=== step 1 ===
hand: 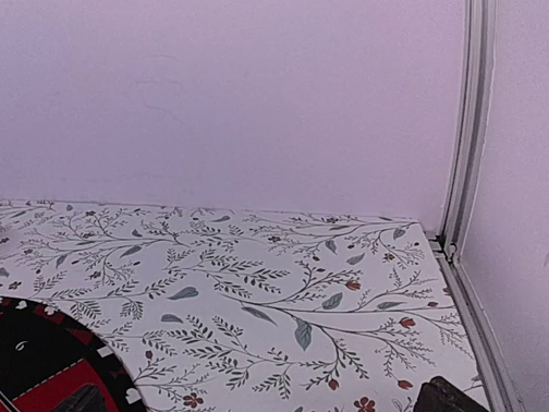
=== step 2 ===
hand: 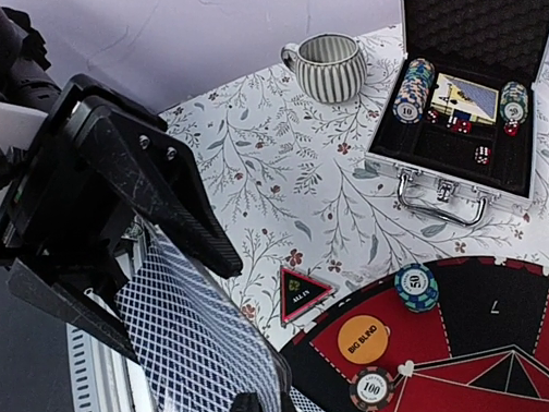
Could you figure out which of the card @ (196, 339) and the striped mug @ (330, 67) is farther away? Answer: striped mug
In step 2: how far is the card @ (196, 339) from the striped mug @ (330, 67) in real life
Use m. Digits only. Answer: 0.423
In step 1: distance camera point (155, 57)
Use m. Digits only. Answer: 0.460
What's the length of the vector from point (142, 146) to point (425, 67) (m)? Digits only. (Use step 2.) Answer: 0.457
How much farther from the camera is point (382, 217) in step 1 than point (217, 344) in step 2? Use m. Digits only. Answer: 0.409
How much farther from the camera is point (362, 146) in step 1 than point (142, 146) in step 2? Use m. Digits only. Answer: 0.342
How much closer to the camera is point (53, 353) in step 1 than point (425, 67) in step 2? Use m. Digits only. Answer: 0.199
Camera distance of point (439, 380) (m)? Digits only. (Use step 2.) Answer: 0.298
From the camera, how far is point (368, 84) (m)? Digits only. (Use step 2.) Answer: 0.532
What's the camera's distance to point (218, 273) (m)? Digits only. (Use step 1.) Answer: 0.396
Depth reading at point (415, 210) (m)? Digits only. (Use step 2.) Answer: 0.403
